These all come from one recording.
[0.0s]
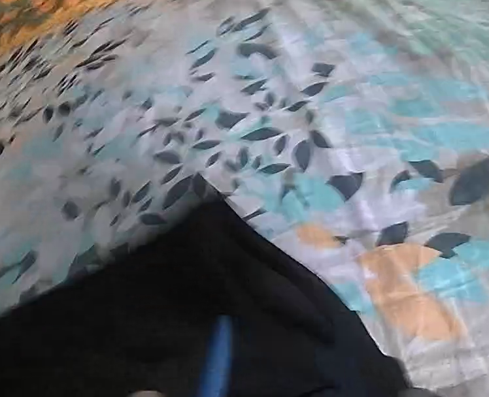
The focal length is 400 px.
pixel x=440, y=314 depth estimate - 0.190 metres
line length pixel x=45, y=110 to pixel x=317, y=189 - 0.381 metres
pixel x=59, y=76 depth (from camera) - 0.520 metres
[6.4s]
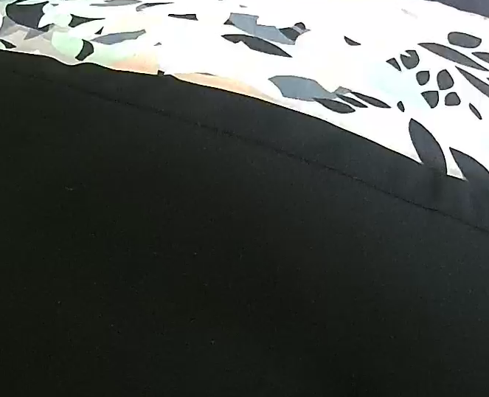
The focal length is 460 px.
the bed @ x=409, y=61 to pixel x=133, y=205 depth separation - 0.096 metres
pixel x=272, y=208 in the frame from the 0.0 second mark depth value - 0.266 metres
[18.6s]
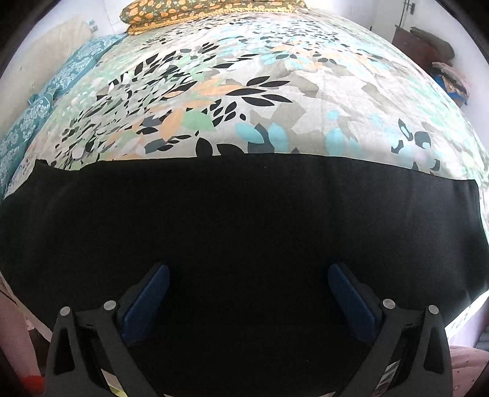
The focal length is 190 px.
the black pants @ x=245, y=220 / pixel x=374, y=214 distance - 0.095 metres
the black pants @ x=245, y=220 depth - 0.121 metres
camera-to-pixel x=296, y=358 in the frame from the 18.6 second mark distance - 0.083 metres
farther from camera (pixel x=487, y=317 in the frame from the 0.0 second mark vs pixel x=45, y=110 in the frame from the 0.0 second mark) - pixel x=45, y=110 in the frame from the 0.0 second mark
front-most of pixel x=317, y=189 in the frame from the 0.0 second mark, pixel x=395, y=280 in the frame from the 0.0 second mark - pixel x=395, y=280 in the frame from the 0.0 second mark
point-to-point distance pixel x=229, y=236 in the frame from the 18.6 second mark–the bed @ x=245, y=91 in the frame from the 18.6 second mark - 0.175 metres
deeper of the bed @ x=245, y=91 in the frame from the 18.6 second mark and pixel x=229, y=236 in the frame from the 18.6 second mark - the bed @ x=245, y=91 in the frame from the 18.6 second mark
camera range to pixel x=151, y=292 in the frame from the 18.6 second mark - 0.083 metres
